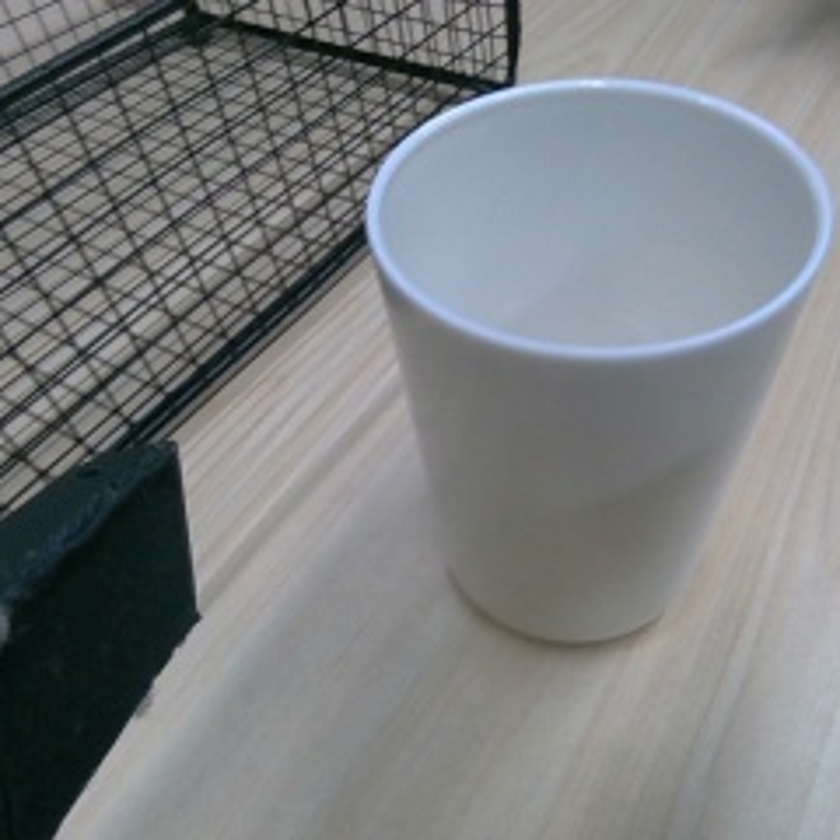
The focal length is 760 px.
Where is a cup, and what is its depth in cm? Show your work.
Pixel: (603, 211)
Opposite edges: (452, 569), (655, 85)
Apparent size = √((655 − 452)² + (569 − 85)²) = 525 px
Physical size ≈ 10.7 cm
Depth = focal length × physical size / apparent size = 760 × 10.7 / 525 = 15.5 cm
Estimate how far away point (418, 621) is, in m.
0.183
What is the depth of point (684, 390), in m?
0.103
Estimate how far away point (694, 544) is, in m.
0.155
